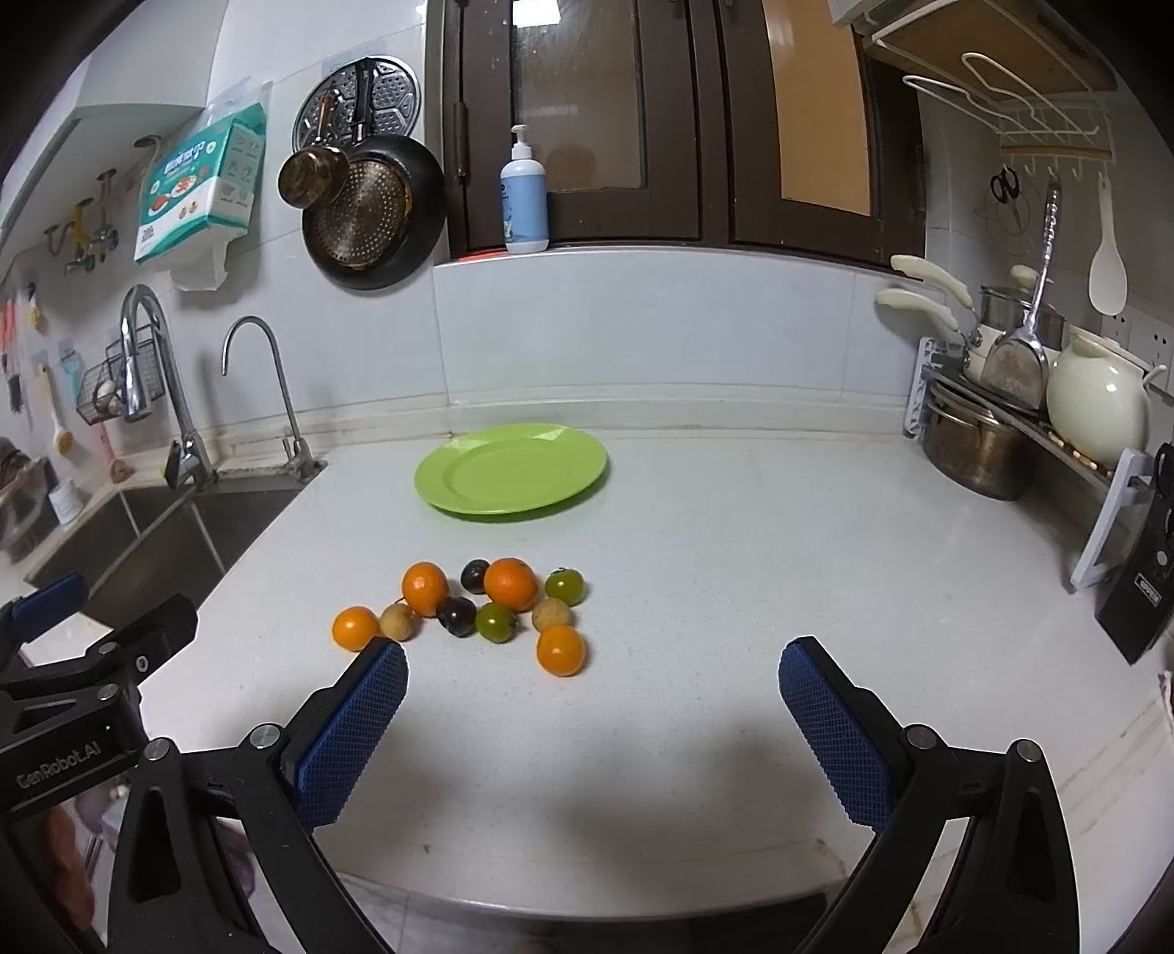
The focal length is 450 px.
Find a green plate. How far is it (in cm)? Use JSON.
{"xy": [515, 468], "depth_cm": 51.6}
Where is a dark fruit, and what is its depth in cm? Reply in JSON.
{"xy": [458, 614], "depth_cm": 29.6}
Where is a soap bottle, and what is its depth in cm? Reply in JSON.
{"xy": [523, 177], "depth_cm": 45.4}
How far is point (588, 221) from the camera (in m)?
0.539
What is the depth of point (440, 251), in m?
0.529
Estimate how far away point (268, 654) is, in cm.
27.7
